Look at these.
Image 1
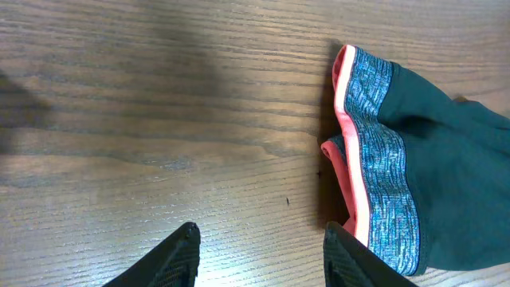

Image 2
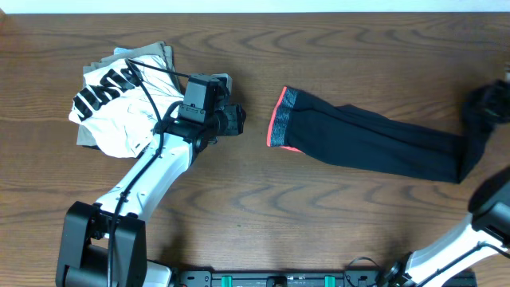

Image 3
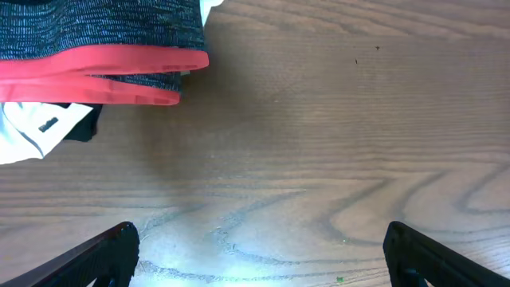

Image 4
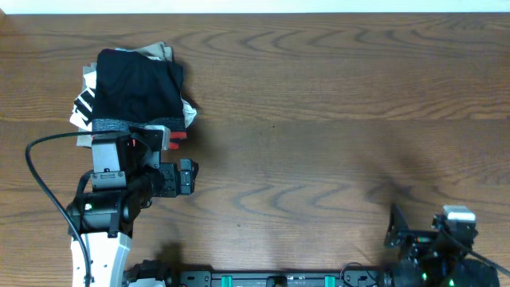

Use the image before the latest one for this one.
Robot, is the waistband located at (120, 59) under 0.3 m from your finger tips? yep
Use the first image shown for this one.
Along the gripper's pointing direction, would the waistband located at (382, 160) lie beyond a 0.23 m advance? nope
